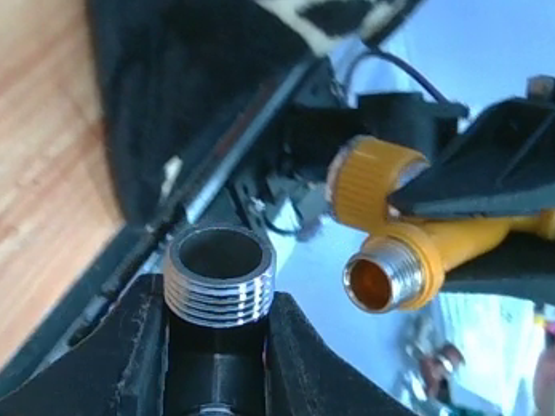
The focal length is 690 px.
Question: For a 0.31 inches opening, is the silver threaded fitting located at x=219, y=258 narrow enough?
Answer: no

Question: If I'm looking through this camera, how far away is the silver threaded fitting located at x=219, y=258, in inches? Round it. Just the number.
Answer: 5

